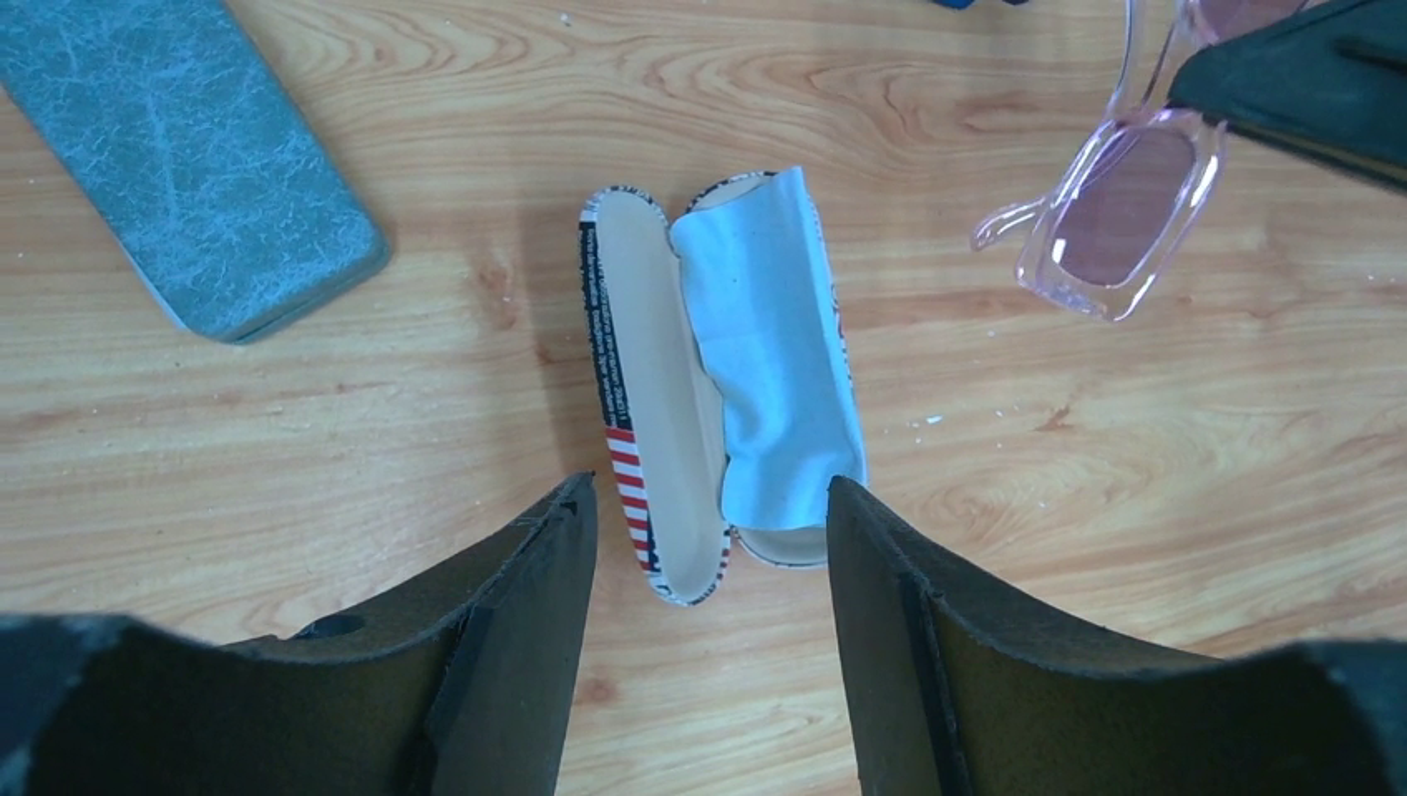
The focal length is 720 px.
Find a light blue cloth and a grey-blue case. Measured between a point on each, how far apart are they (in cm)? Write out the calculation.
Light blue cloth: pixel (749, 244), depth ≈ 28.7 cm
Grey-blue case: pixel (143, 87), depth ≈ 22.0 cm
Gap across the image ≈ 19.4 cm
Depth gap = 28.7 - 22.0 = 6.7 cm
Straight-line distance = sqrt(gap across the image^2 + depth gap^2) = sqrt(19.4^2 + 6.7^2) = 20.5 cm
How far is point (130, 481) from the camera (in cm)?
24.9
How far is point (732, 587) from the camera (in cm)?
31.7
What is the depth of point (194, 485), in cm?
25.5
